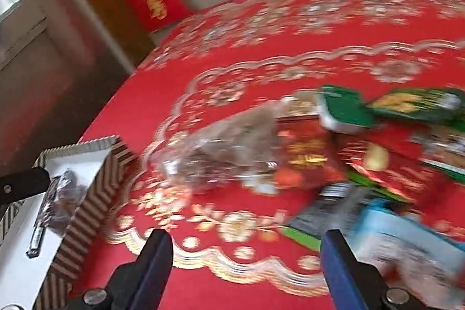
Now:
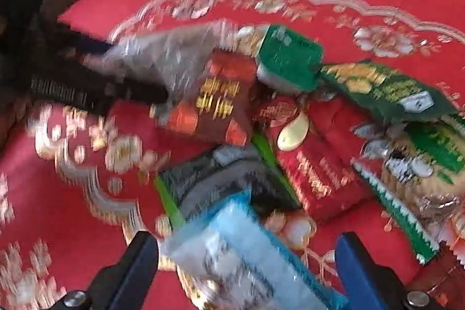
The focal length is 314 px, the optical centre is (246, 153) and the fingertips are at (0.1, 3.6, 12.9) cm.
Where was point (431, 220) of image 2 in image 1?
out of view
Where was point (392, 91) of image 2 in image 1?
[431, 101]
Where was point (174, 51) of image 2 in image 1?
[244, 132]
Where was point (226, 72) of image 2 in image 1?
[302, 134]
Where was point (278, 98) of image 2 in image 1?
[346, 139]
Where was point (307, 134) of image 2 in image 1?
[388, 154]
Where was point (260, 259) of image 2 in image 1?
[411, 237]
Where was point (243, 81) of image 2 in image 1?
[319, 135]
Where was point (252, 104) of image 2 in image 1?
[334, 149]
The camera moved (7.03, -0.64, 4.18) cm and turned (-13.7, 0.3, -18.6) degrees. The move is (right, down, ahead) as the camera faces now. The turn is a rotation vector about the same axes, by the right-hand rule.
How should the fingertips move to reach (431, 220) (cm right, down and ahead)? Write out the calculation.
Match in image 1: out of view, so can't triangulate
Depth: about 13.1 cm
Right of the camera: about 9.0 cm
Down from the camera: about 3.3 cm
Offset = (right, down, depth) - fingertips = (9.0, 3.3, 13.1) - (0.1, 3.6, 12.9) = (8.9, -0.3, 0.2) cm
Is that point where the fingertips would close? no
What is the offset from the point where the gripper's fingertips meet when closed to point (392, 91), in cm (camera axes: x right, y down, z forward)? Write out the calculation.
Match in image 1: (431, 101)
Lens distortion: too large to triangulate
Depth: about 15.3 cm
Right of the camera: about 7.9 cm
Down from the camera: about -3.3 cm
Offset = (right, down, depth) - fingertips = (7.9, -3.3, 15.3) - (0.1, 3.6, 12.9) = (7.8, -6.9, 2.4) cm
Is that point where the fingertips would close? no
